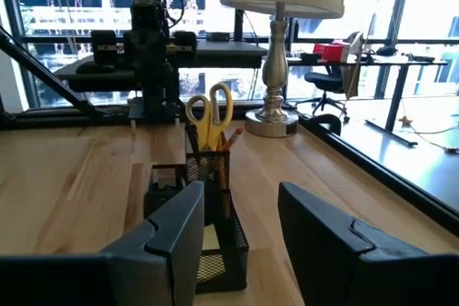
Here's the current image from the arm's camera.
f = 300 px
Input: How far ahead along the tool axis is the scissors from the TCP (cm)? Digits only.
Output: 29.4
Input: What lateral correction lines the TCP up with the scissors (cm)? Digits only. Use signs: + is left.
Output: 2.5
